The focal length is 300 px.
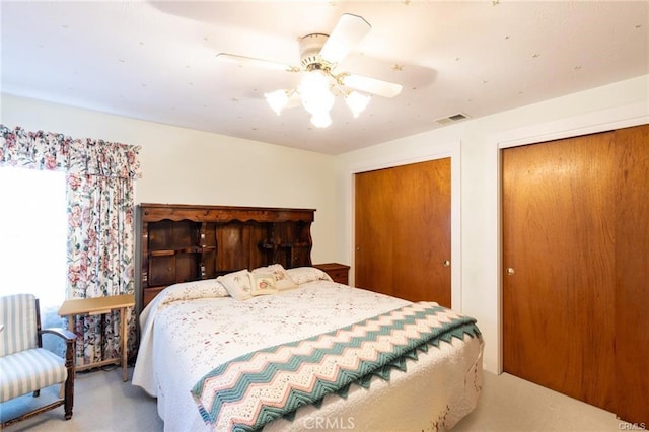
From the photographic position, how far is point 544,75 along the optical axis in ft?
6.80

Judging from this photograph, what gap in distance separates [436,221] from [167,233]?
2961mm

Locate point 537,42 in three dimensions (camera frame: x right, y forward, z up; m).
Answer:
(1.21, 1.68, 0.98)

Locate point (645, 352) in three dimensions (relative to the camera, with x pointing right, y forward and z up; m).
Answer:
(2.28, 2.11, -0.97)

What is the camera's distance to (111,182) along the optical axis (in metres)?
2.85

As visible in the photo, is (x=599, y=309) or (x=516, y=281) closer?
(x=599, y=309)

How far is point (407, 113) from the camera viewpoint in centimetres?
279

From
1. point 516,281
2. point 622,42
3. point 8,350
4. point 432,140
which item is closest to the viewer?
point 622,42

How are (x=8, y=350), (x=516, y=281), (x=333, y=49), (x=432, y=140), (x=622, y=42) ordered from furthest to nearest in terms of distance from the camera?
(x=432, y=140) → (x=516, y=281) → (x=8, y=350) → (x=622, y=42) → (x=333, y=49)

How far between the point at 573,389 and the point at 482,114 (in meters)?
2.50

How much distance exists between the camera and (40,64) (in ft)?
6.44

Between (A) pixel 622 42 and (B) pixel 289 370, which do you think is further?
(A) pixel 622 42

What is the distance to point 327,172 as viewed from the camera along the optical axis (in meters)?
4.54

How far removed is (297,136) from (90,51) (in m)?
2.08

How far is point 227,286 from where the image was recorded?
9.41ft

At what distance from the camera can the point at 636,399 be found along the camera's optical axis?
2.14 metres

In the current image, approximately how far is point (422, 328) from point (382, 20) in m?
1.79

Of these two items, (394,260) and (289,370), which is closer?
(289,370)

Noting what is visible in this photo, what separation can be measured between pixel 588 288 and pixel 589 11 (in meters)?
2.01

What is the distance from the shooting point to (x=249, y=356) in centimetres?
150

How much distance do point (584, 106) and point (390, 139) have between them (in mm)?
1860

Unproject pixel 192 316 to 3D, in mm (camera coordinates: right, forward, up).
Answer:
(-992, 2227, -756)

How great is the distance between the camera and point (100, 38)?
166 cm
